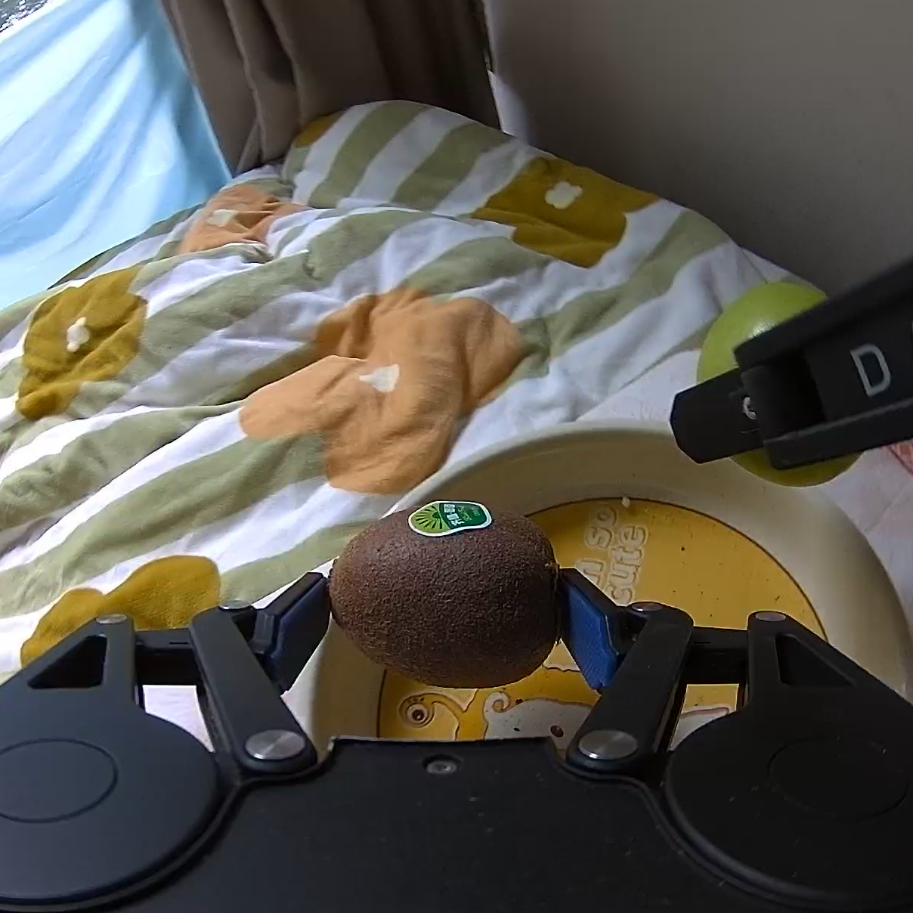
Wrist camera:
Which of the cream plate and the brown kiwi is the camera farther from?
The cream plate.

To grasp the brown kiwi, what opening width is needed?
55mm.

